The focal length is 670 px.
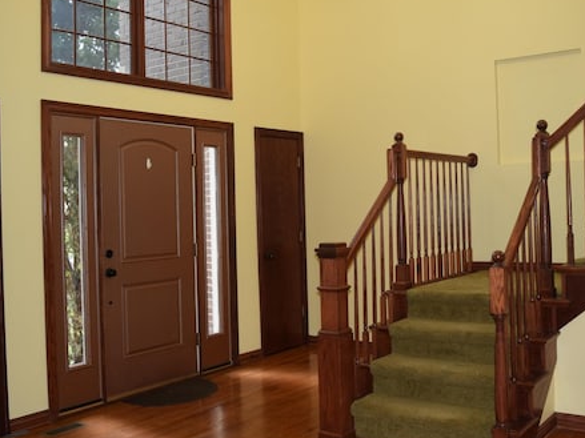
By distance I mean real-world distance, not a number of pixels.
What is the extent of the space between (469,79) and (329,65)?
1.48m

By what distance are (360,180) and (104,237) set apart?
8.24 feet

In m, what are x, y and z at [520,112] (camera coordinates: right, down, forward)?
(1.89, -0.89, 5.41)

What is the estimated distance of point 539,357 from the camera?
3780mm

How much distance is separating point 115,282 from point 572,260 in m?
3.19

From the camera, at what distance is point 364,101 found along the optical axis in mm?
6294

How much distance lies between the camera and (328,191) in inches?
258

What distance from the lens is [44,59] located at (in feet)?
15.0

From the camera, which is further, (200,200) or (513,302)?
(200,200)

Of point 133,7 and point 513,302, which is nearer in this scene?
point 513,302

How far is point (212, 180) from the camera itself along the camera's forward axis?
5.82 m

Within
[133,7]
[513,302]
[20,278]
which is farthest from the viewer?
[133,7]

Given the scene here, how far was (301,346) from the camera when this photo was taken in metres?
6.59

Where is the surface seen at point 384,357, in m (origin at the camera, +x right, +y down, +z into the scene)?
(0.59, 0.88, 4.25)

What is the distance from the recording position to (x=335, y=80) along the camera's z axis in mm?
6461

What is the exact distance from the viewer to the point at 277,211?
640 centimetres

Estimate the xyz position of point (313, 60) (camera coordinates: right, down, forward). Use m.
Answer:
(0.21, -1.58, 6.61)

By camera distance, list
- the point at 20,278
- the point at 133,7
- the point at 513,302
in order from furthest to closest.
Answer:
the point at 133,7 > the point at 20,278 > the point at 513,302

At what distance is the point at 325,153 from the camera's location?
6552mm

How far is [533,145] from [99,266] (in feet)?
10.2

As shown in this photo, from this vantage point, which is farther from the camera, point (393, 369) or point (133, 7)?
point (133, 7)

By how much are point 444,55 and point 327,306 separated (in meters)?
2.92

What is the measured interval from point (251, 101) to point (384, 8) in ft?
4.98
